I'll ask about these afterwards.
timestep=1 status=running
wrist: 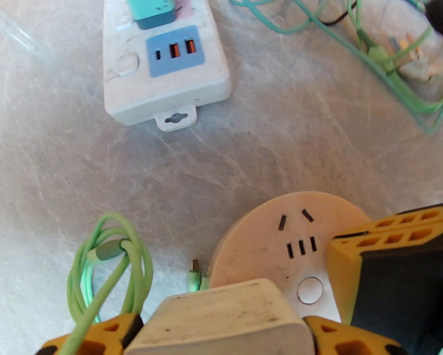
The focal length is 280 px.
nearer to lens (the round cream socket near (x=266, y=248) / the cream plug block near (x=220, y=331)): cream plug block
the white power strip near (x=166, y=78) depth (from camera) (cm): 15.2
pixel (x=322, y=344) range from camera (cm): 6.6
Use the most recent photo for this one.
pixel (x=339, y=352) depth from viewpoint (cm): 6.5
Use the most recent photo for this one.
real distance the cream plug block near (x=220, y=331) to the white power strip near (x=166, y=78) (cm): 13.5
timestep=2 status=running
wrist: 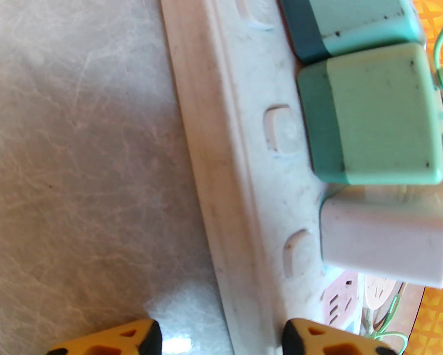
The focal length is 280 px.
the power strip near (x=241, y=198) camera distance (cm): 7.7
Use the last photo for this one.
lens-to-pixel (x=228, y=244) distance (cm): 8.6
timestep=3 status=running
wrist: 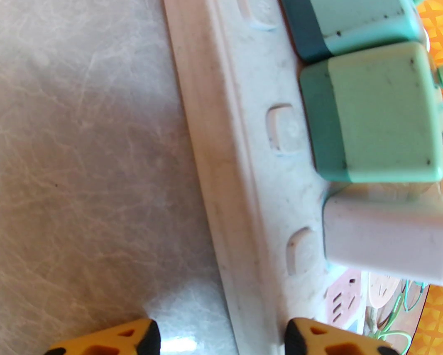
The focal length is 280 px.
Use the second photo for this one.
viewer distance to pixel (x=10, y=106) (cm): 6.0
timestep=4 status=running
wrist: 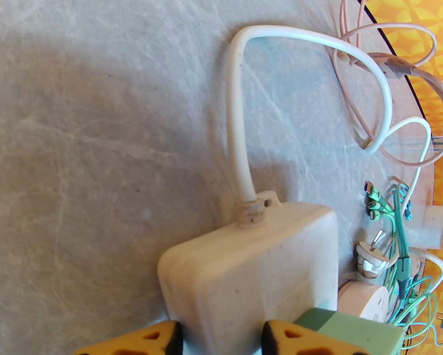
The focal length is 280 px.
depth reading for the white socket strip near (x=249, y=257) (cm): 8.6
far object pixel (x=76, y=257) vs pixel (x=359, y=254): pixel (x=359, y=254)
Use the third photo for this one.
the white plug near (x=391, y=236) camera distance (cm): 7.6
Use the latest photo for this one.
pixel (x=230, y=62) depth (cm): 11.1
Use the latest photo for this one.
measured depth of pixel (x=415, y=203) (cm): 37.4
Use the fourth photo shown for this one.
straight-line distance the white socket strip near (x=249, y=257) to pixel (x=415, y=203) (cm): 42.8
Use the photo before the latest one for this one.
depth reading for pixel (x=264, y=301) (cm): 8.7
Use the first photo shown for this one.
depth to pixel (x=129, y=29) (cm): 16.1
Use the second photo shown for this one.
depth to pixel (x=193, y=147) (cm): 8.9
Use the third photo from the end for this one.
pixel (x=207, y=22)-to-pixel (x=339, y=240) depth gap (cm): 2.1
